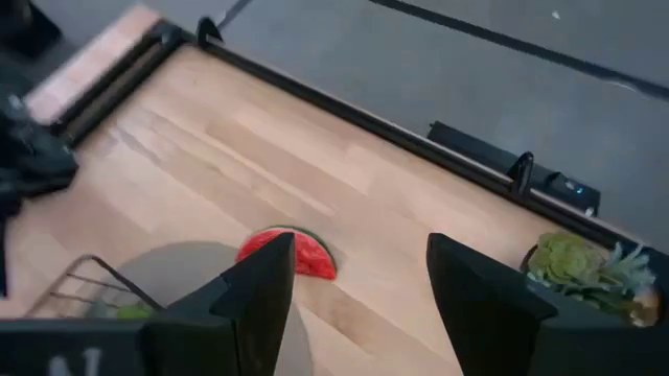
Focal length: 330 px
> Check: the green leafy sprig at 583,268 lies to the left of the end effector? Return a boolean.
false
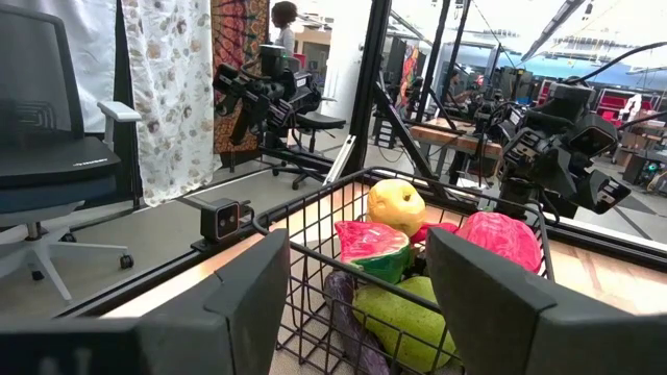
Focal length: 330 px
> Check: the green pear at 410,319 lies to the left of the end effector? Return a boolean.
false
